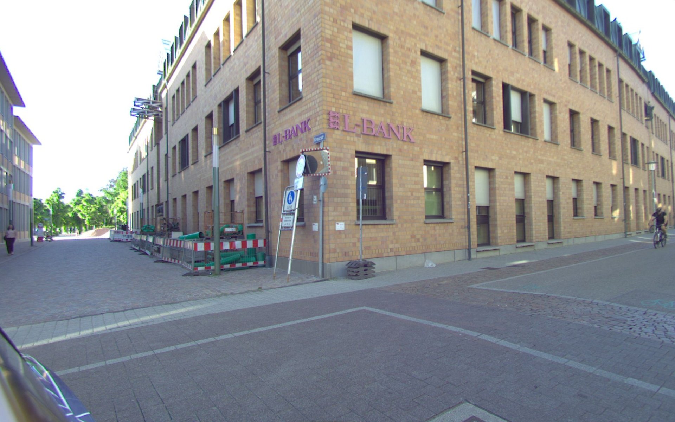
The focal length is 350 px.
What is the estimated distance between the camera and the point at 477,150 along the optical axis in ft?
45.4

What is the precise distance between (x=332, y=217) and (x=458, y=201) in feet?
19.1

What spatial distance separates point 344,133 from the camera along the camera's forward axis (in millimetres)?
9989

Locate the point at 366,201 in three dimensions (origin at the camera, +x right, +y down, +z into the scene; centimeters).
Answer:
(103, -25, 1070)

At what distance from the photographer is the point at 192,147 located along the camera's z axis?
21.6 m

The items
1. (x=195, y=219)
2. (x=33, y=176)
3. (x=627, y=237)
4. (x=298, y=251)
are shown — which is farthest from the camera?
(x=33, y=176)

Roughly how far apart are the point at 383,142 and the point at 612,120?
832 inches

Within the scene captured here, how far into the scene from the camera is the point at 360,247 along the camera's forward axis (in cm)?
1017

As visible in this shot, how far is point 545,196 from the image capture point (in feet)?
55.7

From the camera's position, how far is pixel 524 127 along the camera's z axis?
16.6m

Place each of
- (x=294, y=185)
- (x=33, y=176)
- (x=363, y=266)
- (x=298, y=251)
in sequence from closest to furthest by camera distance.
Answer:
(x=363, y=266) < (x=298, y=251) < (x=294, y=185) < (x=33, y=176)

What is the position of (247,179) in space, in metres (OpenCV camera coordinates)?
(-3.42, -1.18, 14.20)

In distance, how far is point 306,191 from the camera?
10.3m

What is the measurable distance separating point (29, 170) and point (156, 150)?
2702cm

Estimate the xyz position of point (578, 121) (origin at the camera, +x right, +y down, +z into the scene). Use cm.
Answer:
(1403, -490, 1996)

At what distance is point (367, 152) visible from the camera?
10.6 meters

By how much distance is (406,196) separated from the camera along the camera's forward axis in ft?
37.4

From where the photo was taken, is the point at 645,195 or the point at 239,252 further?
the point at 645,195

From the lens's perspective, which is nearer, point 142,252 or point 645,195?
point 142,252

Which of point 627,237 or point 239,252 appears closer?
point 239,252

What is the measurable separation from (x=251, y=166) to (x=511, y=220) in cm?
1109

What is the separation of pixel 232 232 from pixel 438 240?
23.7ft

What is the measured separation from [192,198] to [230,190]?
6058mm
